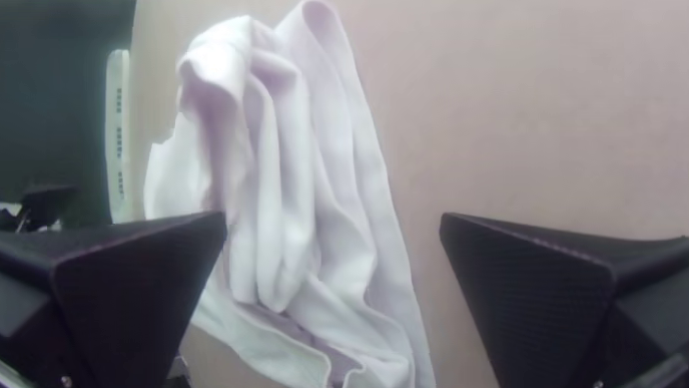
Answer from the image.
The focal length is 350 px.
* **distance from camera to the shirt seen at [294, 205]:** 12.3 cm
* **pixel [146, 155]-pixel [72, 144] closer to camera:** Pixel [146, 155]
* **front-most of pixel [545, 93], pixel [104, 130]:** Pixel [545, 93]
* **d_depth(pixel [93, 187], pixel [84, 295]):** 93.5 cm
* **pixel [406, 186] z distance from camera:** 14.0 cm
